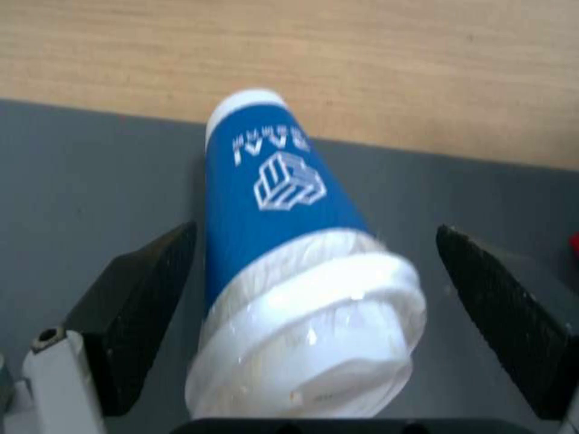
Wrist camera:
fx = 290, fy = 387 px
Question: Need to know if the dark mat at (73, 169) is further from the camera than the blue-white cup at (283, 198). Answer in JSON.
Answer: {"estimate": true}

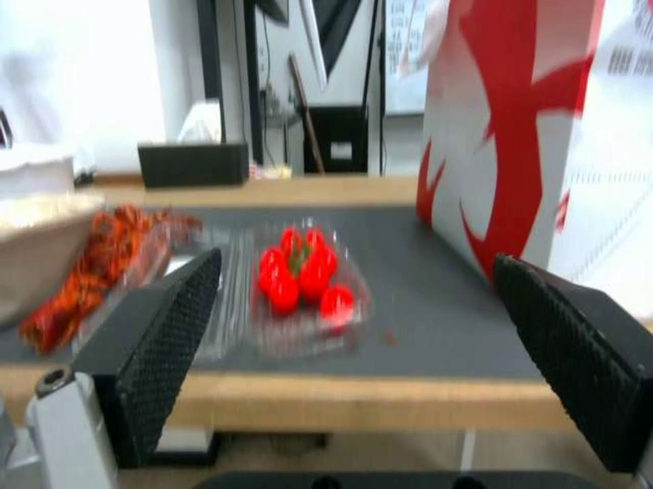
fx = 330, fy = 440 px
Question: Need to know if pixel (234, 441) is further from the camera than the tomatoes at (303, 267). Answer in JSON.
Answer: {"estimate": true}

